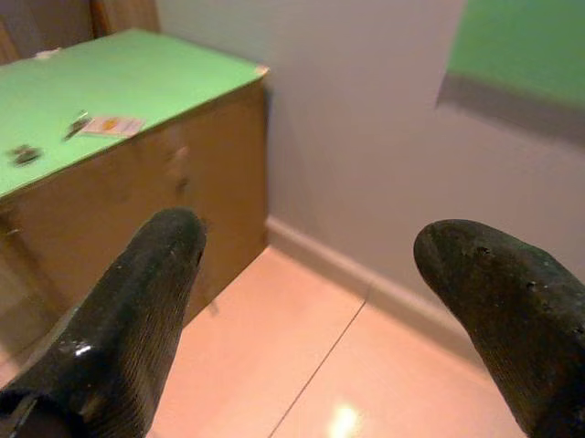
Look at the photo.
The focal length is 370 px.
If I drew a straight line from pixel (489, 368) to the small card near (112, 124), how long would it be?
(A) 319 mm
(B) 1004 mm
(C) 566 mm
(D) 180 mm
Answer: C
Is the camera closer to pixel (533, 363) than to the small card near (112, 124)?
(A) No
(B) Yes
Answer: B
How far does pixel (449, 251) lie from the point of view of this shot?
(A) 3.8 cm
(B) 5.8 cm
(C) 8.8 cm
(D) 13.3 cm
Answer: C
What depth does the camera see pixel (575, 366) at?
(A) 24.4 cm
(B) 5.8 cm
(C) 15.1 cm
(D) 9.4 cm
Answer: B
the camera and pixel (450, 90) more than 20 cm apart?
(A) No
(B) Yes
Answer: B
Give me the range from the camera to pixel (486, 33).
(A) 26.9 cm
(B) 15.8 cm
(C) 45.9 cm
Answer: C
